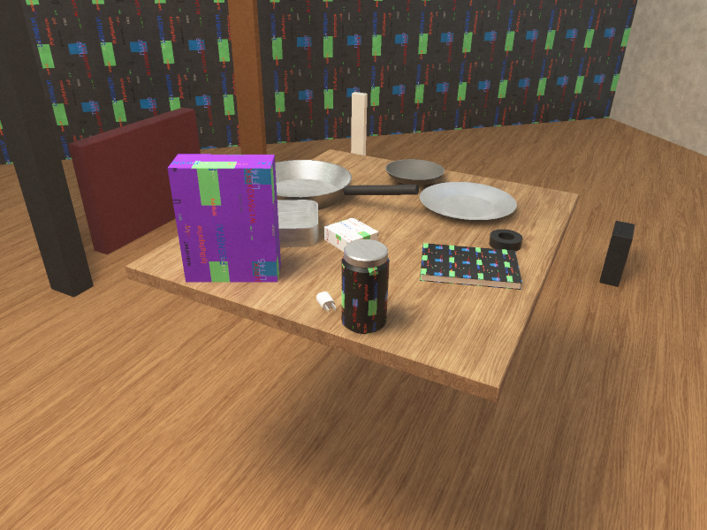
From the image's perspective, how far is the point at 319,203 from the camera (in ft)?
4.047

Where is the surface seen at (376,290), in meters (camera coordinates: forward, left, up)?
(0.814, -0.033, -0.037)

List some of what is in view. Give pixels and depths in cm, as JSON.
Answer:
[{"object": "plate", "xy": [467, 200], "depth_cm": 129.8}, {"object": "box", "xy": [348, 232], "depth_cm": 108.7}, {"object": "plug", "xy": [325, 301], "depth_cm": 90.1}]

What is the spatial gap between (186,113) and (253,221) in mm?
2002

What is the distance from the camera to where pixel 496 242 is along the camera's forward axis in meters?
1.094

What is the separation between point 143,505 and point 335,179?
0.934m

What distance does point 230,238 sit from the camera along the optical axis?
3.069 ft

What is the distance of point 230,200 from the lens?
2.957 feet

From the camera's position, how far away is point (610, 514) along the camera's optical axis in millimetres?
1377

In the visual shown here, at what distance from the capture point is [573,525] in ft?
4.429

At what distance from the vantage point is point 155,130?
2.544m

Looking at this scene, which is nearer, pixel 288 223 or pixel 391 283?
pixel 391 283

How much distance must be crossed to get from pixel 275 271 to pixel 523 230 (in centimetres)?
54.4

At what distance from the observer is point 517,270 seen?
100.2cm

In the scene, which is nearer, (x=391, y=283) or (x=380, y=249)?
(x=380, y=249)

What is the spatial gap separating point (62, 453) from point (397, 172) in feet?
3.863

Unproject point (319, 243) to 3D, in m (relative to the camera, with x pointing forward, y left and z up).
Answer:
(1.112, 0.068, 0.043)

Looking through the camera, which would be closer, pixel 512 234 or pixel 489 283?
pixel 489 283
